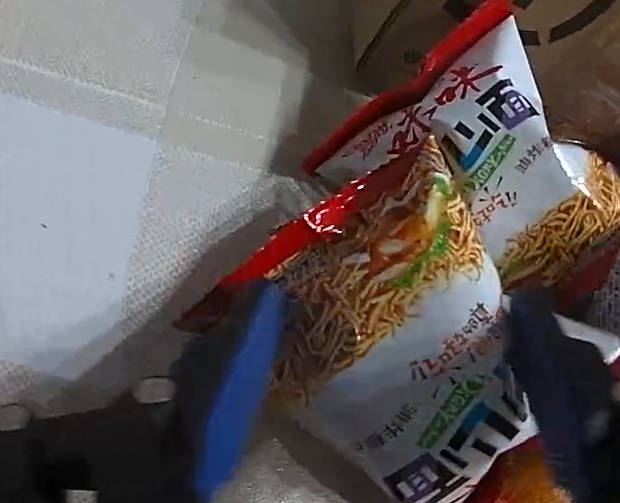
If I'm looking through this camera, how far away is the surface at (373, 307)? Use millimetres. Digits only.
122
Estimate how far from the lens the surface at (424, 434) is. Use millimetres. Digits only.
123
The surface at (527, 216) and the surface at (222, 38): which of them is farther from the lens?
surface at (222, 38)
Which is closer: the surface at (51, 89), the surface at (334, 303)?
surface at (334, 303)
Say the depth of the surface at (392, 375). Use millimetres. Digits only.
122
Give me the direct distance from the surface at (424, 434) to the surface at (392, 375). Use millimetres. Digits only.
19
